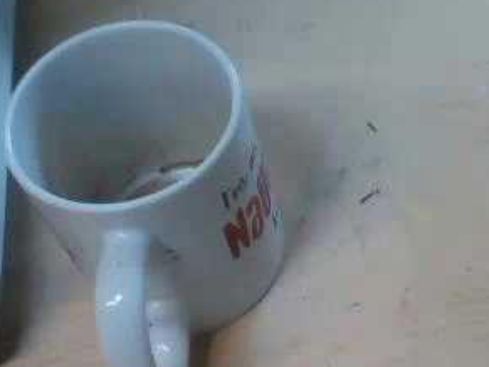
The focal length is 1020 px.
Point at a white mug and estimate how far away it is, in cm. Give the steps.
Position in the image: (135, 150)
Opposite edges: (80, 34), (223, 323)
Apparent size = sqrt((223 - 80)^2 + (323 - 34)^2) = 322 px
Real size ≈ 12.1 cm
Depth = focal length * real size / apparent size = 1020 * 12.1 / 322 = 38.3 cm
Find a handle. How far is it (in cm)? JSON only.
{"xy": [141, 332], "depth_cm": 33.1}
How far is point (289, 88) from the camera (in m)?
0.475
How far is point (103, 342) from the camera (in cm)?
33.0
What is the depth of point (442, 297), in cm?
40.9
